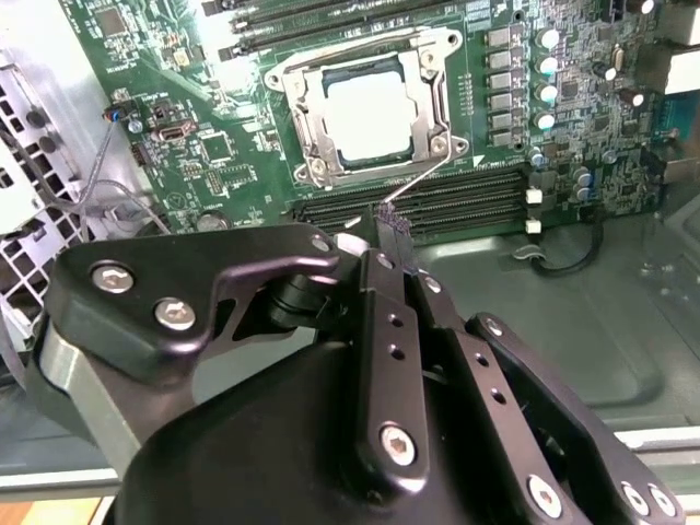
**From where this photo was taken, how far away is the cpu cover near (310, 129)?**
240 mm.

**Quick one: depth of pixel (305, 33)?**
215 mm.

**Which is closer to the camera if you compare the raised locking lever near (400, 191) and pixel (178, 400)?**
Pixel (178, 400).

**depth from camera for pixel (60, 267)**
72 mm.

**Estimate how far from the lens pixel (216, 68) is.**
229 mm.

